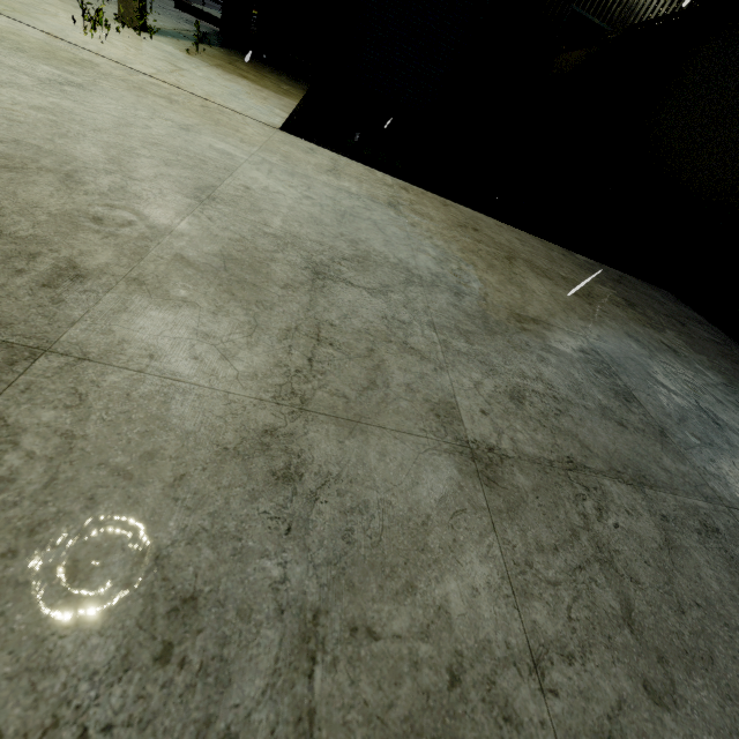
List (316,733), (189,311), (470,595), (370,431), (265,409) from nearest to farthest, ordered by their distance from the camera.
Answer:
(316,733) < (470,595) < (265,409) < (370,431) < (189,311)

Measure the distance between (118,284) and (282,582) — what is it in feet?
3.53

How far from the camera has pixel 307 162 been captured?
10.7ft

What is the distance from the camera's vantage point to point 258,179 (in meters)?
2.47

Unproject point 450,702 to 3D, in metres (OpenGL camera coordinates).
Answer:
(0.15, -0.63, -0.70)

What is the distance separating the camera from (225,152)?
8.64 ft

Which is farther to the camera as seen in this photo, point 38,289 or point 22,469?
point 38,289

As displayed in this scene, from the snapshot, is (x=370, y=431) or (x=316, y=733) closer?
(x=316, y=733)

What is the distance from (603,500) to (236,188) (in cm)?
242

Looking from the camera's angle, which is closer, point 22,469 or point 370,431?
point 22,469

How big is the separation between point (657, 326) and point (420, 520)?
144 inches

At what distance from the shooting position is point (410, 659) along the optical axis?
28.8 inches

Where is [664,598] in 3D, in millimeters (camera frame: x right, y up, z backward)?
(860, -668, -1077)

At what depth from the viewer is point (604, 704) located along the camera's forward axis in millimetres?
800

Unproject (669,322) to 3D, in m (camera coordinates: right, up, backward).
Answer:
(3.04, 0.47, -3.75)

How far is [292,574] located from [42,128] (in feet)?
8.13

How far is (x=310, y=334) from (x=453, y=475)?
718mm

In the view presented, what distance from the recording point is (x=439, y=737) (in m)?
0.66

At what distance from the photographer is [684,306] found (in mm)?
4742

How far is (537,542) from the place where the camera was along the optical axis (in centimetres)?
106

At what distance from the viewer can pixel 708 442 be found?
1.97 metres

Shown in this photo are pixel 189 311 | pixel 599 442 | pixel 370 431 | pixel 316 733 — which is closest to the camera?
pixel 316 733

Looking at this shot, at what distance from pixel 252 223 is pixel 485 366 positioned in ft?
4.57
